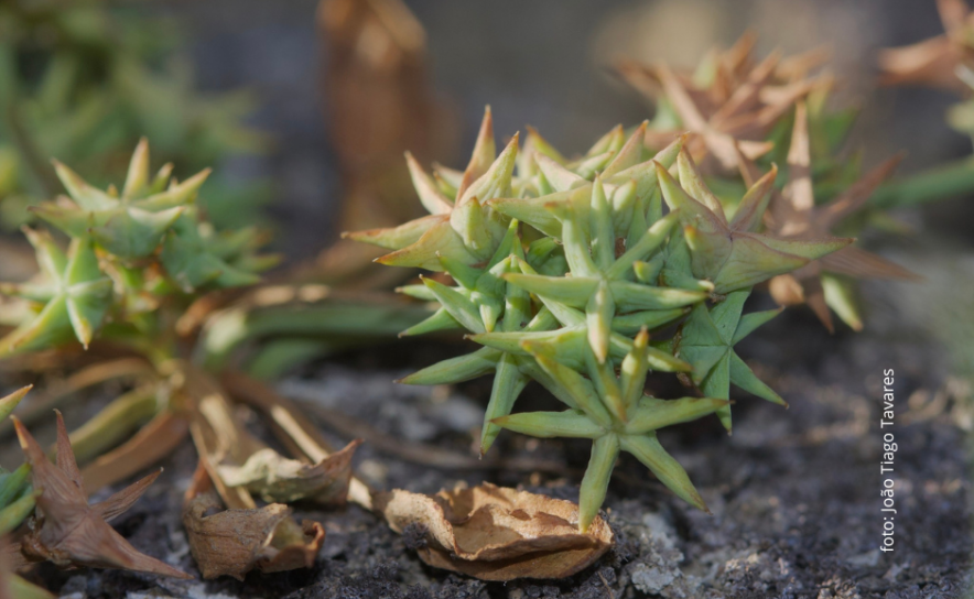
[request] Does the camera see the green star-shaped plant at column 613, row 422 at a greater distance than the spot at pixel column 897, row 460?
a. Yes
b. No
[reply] b
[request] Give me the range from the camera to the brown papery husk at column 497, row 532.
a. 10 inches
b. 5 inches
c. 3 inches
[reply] c
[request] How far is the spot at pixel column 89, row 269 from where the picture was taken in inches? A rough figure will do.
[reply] 3 inches
